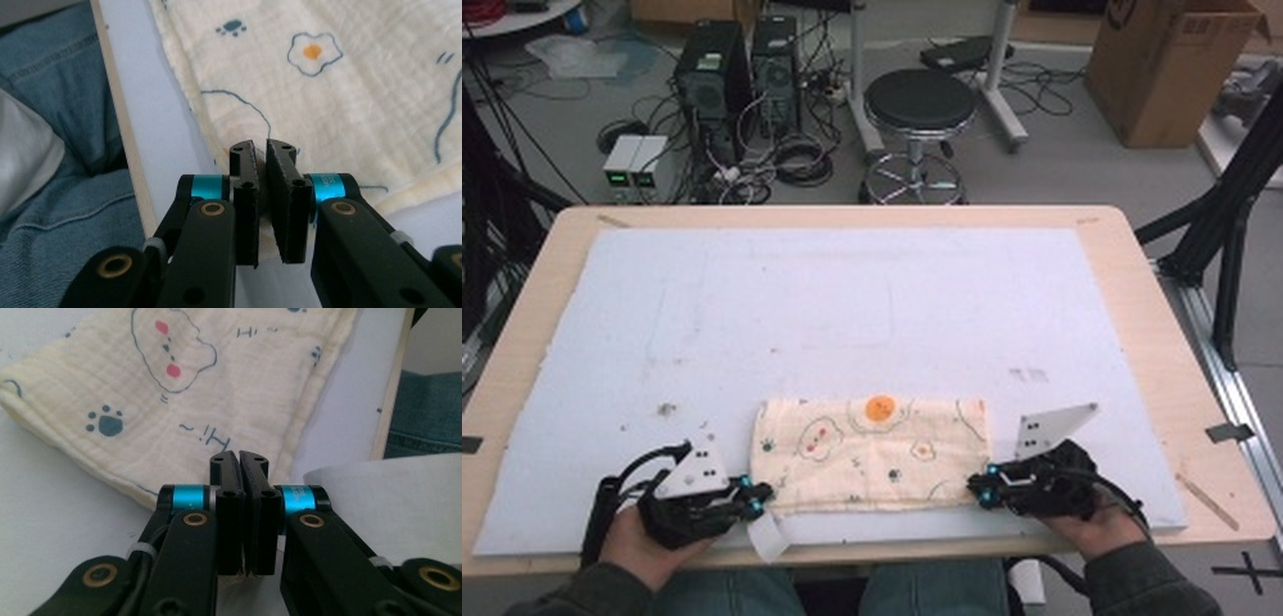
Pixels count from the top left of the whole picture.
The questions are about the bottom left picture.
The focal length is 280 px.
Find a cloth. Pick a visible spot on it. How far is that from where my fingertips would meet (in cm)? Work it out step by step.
Where the fingertips would meet: at (233, 480), depth ≈ 11.4 cm
Cloth: at (162, 390), depth ≈ 14.5 cm
Ahead = object depth − fingertip depth = 14.5 − 11.4 = 3.1 cm
Right of the fingertips ≈ -3.4 cm
Down from the fingertips ≈ -4.5 cm
Total distance = √(ahead² + right² + down²) = √(3.1² + (-3.4)² + (-4.5)²) = 6.4 cm
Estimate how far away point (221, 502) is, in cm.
7.8
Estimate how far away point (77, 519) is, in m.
0.119
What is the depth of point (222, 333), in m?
0.181
